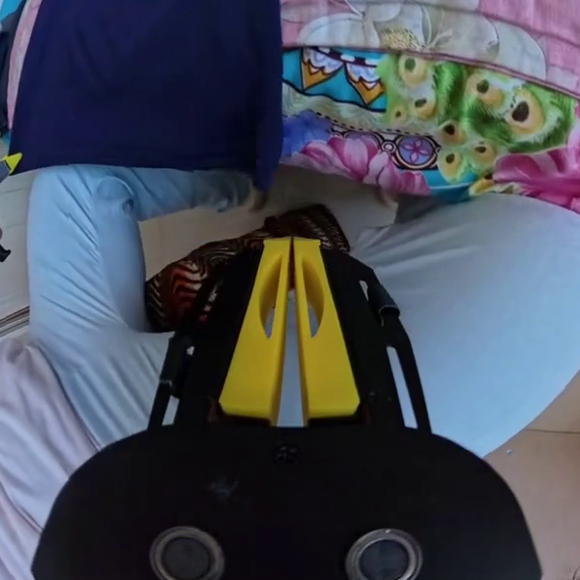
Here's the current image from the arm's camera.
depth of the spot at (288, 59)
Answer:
The camera sees the spot at (288, 59) at a depth of 13.4 cm.
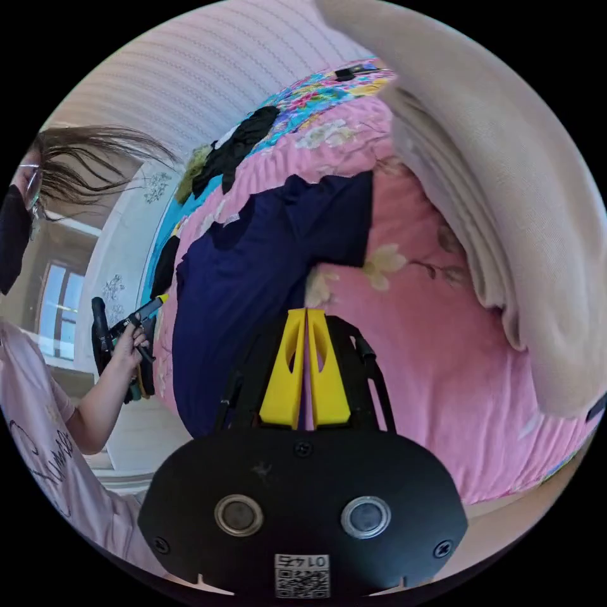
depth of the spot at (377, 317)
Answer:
The camera sees the spot at (377, 317) at a depth of 19.2 cm.
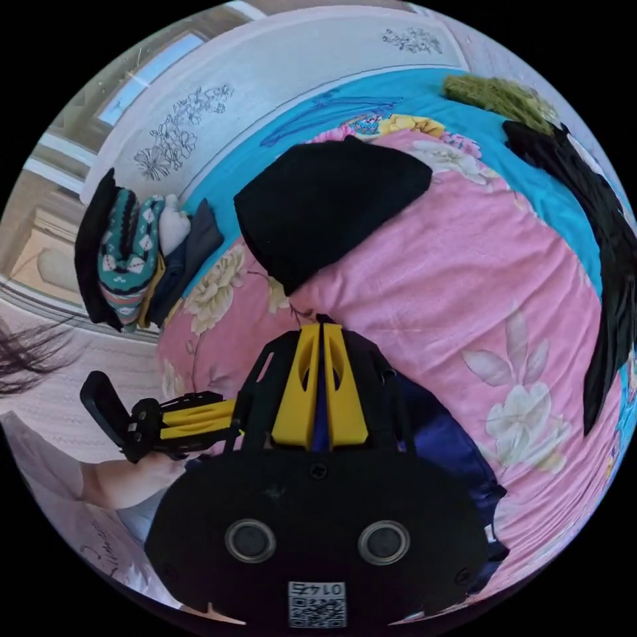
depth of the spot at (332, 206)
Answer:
The camera sees the spot at (332, 206) at a depth of 25.5 cm.
